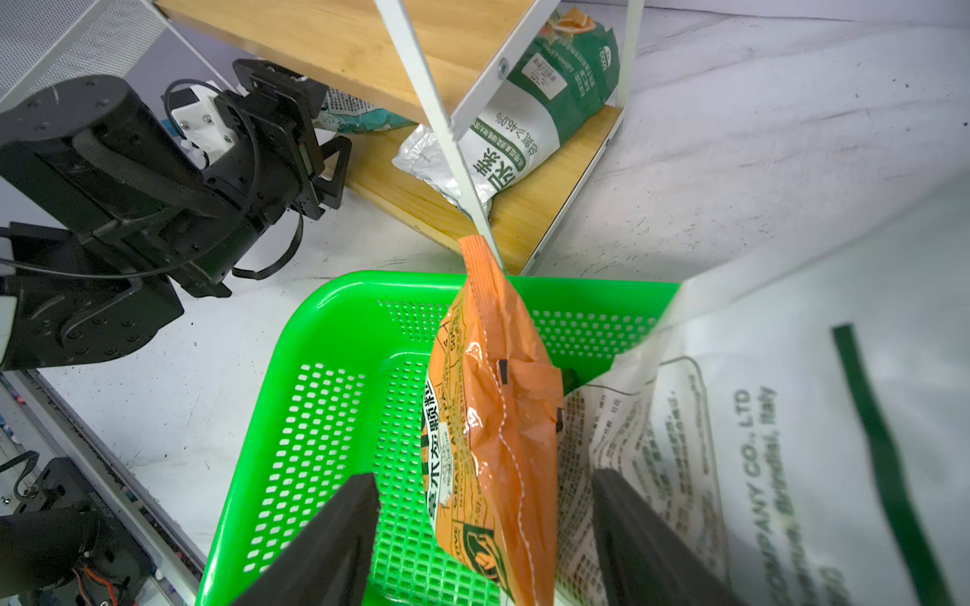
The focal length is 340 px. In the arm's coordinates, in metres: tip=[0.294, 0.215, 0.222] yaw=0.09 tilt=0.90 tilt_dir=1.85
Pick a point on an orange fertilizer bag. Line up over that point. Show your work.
Orange fertilizer bag: at (494, 409)
Where the gripper would land: (504, 481)
Offset right in the image: about -0.004 m
Offset up in the image: about 0.025 m
Image right, in the arm's axes = (cos(yaw), sin(yaw)) = (cos(0.09), sin(0.09)) = (0.996, 0.090)
Image up, in the arm's axes = (-sin(yaw), cos(yaw)) = (-0.090, 0.996)
Move = offset right * image right + offset up * image up = -0.004 * (0.996, 0.090) + 0.025 * (-0.090, 0.996) = (-0.006, 0.025) m
Target = tip + move = (0.294, 0.215) + (-0.006, 0.025) = (0.288, 0.240) m
Length of the move = sqrt((-0.006)^2 + 0.025^2) = 0.026 m
Already lined up (within 0.02 m)? 0.026 >= 0.02, so no
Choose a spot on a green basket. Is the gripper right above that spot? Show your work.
Green basket: at (326, 419)
Where the gripper would land: (504, 481)
Offset right in the image: about -0.167 m
Offset up in the image: about 0.033 m
Image right, in the arm's axes = (cos(yaw), sin(yaw)) = (cos(0.09), sin(0.09)) = (0.996, 0.090)
Image up, in the arm's axes = (-sin(yaw), cos(yaw)) = (-0.090, 0.996)
Move = offset right * image right + offset up * image up = -0.167 * (0.996, 0.090) + 0.033 * (-0.090, 0.996) = (-0.169, 0.018) m
Target = tip + move = (0.294, 0.215) + (-0.169, 0.018) = (0.125, 0.233) m
Length of the move = sqrt((-0.169)^2 + 0.018^2) = 0.170 m
Lined up (within 0.02 m)? 0.170 >= 0.02, so no
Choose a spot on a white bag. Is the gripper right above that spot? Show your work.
White bag: at (786, 447)
Where the gripper would land: (504, 481)
Offset right in the image: about 0.064 m
Offset up in the image: about 0.009 m
Image right, in the arm's axes = (cos(yaw), sin(yaw)) = (cos(0.09), sin(0.09)) = (0.996, 0.090)
Image up, in the arm's axes = (-sin(yaw), cos(yaw)) = (-0.090, 0.996)
Move = offset right * image right + offset up * image up = 0.064 * (0.996, 0.090) + 0.009 * (-0.090, 0.996) = (0.063, 0.015) m
Target = tip + move = (0.294, 0.215) + (0.063, 0.015) = (0.357, 0.230) m
Length of the move = sqrt(0.063^2 + 0.015^2) = 0.065 m
Lined up (within 0.02 m)? 0.065 >= 0.02, so no
